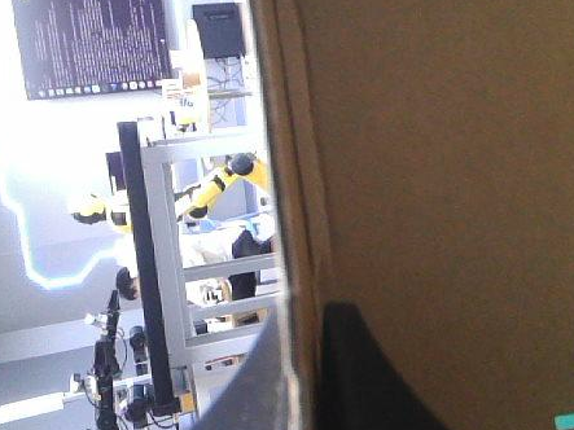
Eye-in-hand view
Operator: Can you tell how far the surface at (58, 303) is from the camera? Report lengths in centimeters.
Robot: Approximately 494.4 centimeters
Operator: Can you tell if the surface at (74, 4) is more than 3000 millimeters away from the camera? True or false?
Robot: True
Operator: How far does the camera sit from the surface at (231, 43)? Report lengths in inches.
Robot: Approximately 155.1 inches
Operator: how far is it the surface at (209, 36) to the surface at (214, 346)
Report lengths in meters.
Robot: Approximately 2.573 meters
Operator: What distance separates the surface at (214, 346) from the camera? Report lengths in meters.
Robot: Approximately 1.799 meters
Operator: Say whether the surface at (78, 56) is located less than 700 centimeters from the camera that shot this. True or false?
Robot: True
